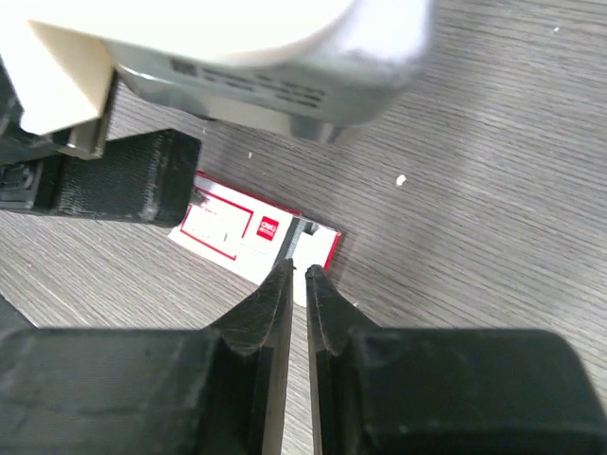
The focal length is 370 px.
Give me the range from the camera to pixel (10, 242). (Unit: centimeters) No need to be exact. Roughly 28 centimeters from the viewpoint.
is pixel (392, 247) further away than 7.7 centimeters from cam yes
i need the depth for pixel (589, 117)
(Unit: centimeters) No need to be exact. Close to 14 centimeters.
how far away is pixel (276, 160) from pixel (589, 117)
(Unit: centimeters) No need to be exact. Approximately 13 centimeters.
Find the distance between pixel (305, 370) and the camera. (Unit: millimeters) 182 millimeters, roughly.
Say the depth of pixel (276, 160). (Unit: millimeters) It's about 192 millimeters away.
